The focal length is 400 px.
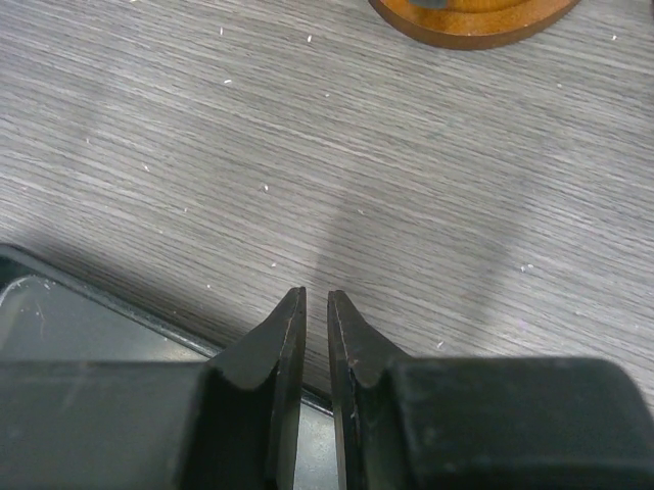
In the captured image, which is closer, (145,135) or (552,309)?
(552,309)

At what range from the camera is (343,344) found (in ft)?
0.301

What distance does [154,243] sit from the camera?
0.628 ft

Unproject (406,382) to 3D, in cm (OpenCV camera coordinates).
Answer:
(0.8, 1.2, 3.6)

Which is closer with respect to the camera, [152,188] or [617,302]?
[617,302]

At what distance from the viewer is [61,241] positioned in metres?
0.199

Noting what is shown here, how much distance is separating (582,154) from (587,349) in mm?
79

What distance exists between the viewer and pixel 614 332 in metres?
0.159

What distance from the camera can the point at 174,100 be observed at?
7.52 inches

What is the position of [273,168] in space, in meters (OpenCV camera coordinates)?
(-0.022, -0.037, 0.183)

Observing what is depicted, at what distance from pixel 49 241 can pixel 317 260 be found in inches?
5.41

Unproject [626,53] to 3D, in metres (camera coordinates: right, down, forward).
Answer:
(0.123, -0.079, 0.160)

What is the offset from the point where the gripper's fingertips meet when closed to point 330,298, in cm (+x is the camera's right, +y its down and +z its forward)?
(0.5, -0.1, -1.3)

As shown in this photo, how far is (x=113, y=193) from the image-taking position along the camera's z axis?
195 mm

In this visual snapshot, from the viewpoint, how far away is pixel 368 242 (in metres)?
0.175

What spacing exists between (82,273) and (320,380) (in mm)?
128

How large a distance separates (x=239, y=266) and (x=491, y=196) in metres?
0.114

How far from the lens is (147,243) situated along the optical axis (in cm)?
19.2

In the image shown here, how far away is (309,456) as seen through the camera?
0.177 meters

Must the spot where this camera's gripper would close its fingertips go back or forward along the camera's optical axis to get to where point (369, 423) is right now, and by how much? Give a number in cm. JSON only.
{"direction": "back", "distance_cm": 9.9}

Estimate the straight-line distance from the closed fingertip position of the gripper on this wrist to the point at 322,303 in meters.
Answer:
0.029

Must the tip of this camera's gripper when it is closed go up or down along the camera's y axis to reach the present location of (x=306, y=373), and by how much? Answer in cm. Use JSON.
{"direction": "down", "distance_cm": 3.7}

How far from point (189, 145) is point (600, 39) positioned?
7.16 inches

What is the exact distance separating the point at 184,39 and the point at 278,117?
6.2cm
